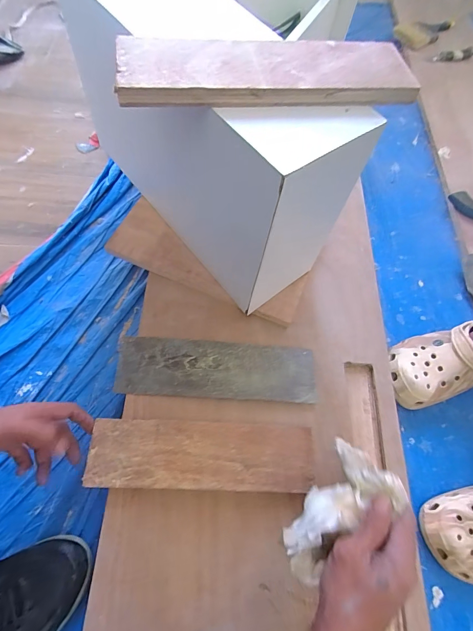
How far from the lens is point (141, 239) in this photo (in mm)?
587

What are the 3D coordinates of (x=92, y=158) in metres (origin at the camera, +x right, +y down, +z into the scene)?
(-0.342, -0.374, 0.814)

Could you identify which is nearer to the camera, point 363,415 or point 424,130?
point 363,415

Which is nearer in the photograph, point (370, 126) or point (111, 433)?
point (370, 126)

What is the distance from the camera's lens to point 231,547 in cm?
42.8

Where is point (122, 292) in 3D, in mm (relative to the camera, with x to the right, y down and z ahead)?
(-220, -44, 662)

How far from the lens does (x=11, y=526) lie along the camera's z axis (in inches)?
19.26

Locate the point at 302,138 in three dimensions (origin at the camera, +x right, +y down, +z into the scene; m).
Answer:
(0.068, -0.184, 0.356)

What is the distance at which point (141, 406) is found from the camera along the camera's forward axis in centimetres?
47.6

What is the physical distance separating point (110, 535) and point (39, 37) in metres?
1.287

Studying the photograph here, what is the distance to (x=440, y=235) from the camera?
762mm

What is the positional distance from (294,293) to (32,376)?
465mm

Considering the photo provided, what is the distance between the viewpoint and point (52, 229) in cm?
71.7

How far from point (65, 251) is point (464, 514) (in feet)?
2.654

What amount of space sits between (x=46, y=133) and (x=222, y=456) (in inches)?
34.21

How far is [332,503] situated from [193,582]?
0.208 m

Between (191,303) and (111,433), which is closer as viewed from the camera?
(111,433)

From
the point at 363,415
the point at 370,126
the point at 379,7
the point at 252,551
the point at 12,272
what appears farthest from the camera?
the point at 379,7

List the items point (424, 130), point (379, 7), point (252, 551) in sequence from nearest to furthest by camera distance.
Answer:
1. point (252, 551)
2. point (424, 130)
3. point (379, 7)

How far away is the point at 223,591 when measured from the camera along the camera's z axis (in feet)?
1.330

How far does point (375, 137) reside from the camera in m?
0.353

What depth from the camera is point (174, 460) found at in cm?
44.3

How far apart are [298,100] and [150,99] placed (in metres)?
0.140
